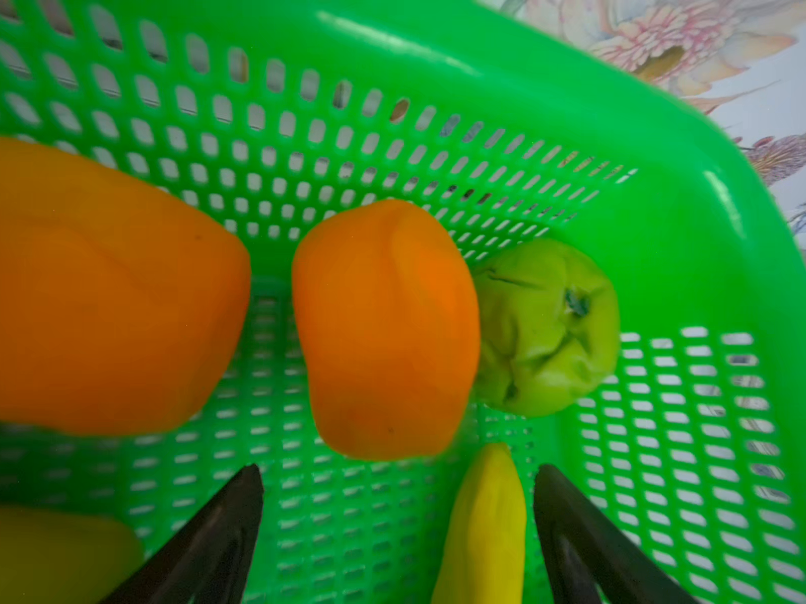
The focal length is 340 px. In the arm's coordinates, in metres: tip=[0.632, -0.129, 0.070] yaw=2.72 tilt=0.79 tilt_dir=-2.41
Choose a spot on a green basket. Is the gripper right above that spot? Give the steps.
Green basket: at (288, 111)
Going straight down, the gripper lands at: (349, 454)
Error right in the image ≈ -0.036 m
Error up in the image ≈ 0.088 m
Image right, in the arm's axes = (cos(yaw), sin(yaw)) = (cos(2.72), sin(2.72)) = (-0.912, 0.409)
Image up, in the arm's axes = (-sin(yaw), cos(yaw)) = (-0.409, -0.912)
Move = error right * image right + error up * image up = -0.036 * (-0.912, 0.409) + 0.088 * (-0.409, -0.912) = (-0.003, -0.095) m
Goal = tip + move = (0.632, -0.129) + (-0.003, -0.095) = (0.629, -0.224) m
Length of the move = sqrt((-0.003)^2 + (-0.095)^2) = 0.095 m
Lined up (within 0.02 m)? 0.095 >= 0.02, so no
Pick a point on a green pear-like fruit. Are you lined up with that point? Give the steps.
Green pear-like fruit: at (546, 294)
Going straight down, the gripper lands at: (349, 454)
Error right in the image ≈ 0.050 m
Error up in the image ≈ 0.054 m
Image right, in the arm's axes = (cos(yaw), sin(yaw)) = (cos(2.72), sin(2.72)) = (-0.912, 0.409)
Image up, in the arm's axes = (-sin(yaw), cos(yaw)) = (-0.409, -0.912)
Move = error right * image right + error up * image up = 0.050 * (-0.912, 0.409) + 0.054 * (-0.409, -0.912) = (-0.068, -0.029) m
Goal = tip + move = (0.632, -0.129) + (-0.068, -0.029) = (0.564, -0.158) m
Length of the move = sqrt((-0.068)^2 + (-0.029)^2) = 0.074 m
Lined up (within 0.02 m)? 0.074 >= 0.02, so no
